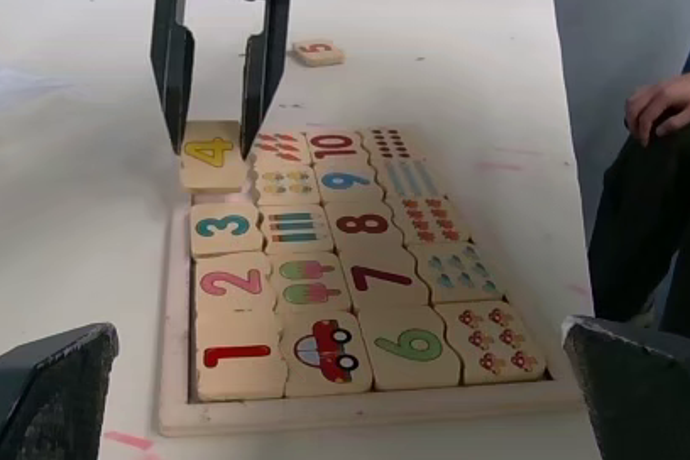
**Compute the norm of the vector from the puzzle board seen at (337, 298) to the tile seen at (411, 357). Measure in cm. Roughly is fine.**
About 4 centimetres.

